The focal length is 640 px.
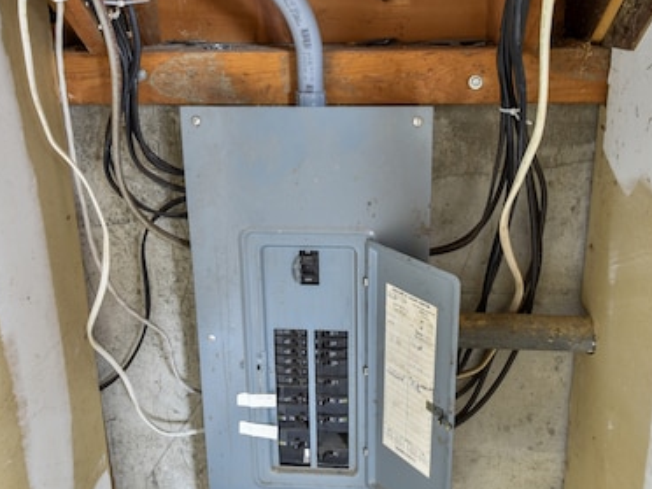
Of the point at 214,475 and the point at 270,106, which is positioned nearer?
the point at 270,106

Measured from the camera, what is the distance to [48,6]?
3.55 ft

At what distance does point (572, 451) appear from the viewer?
1373mm

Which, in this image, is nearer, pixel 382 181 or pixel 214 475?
pixel 382 181

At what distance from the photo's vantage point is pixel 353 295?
3.63 ft

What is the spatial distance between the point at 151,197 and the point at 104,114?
18cm

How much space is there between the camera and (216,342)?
1182mm

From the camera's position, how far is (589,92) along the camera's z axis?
43.2 inches

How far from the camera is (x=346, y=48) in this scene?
3.58 ft

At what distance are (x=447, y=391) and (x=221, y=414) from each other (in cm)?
45

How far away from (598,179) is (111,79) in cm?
88

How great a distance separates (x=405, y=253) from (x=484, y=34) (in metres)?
0.43

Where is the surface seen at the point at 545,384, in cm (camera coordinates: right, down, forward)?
(46, 29, 137)

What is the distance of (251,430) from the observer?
1227mm

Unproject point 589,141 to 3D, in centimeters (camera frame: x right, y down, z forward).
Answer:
(49, -19, 120)

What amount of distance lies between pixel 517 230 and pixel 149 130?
29.1 inches

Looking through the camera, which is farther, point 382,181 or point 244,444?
point 244,444

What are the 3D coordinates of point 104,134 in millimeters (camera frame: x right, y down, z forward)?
(-424, -212, 1223)

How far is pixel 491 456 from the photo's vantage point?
1.43 metres

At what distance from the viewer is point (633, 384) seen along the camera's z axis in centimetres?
104

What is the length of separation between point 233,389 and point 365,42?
0.68 metres
